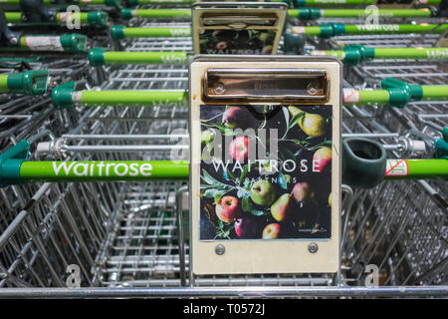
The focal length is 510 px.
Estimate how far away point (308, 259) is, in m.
0.55
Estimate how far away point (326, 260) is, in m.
0.55
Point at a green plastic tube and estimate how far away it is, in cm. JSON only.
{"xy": [104, 170], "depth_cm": 58.8}
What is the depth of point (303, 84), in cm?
53.6
